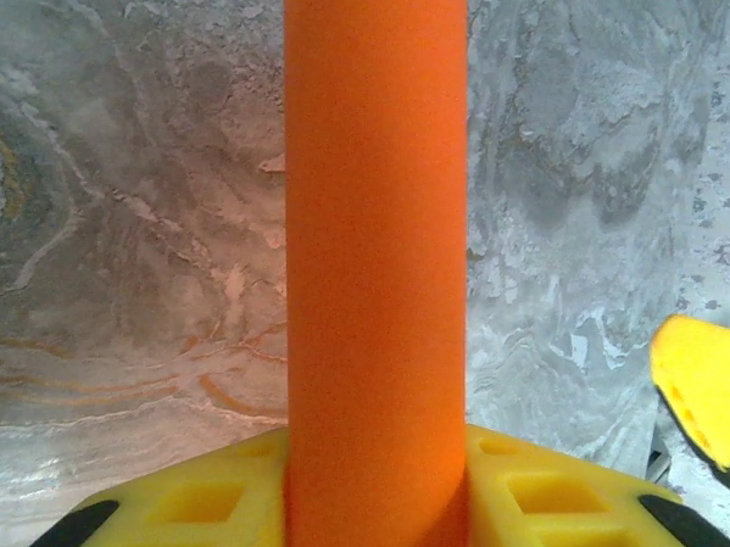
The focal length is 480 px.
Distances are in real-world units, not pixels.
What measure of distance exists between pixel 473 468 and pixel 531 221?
192 mm

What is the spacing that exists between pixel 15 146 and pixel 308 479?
0.087 meters

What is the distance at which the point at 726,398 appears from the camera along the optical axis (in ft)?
0.618

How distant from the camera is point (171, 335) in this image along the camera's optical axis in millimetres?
123

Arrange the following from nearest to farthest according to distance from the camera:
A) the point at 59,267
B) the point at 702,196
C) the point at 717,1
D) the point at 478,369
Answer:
the point at 59,267, the point at 478,369, the point at 717,1, the point at 702,196

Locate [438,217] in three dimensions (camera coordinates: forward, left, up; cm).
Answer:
(6.3, -1.0, 0.7)

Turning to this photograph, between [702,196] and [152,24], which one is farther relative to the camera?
[702,196]

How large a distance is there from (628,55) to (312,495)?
0.327 m

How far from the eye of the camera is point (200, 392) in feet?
0.433

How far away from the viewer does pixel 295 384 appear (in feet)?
0.214

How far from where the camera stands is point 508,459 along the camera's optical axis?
0.073 meters

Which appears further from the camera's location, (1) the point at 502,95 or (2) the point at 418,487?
(1) the point at 502,95

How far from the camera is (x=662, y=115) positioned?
0.353 m

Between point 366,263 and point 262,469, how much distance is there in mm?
37

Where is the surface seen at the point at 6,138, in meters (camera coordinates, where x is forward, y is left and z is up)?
(0.094, 0.071, 0.027)

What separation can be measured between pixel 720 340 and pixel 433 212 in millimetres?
186

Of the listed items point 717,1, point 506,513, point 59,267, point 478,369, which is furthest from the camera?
point 717,1

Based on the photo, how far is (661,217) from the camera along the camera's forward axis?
1.279 ft

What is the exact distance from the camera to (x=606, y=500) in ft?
0.204

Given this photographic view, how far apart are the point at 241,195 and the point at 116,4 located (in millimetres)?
51

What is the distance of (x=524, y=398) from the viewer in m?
0.271

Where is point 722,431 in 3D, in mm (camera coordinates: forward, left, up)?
(189, -143, -63)
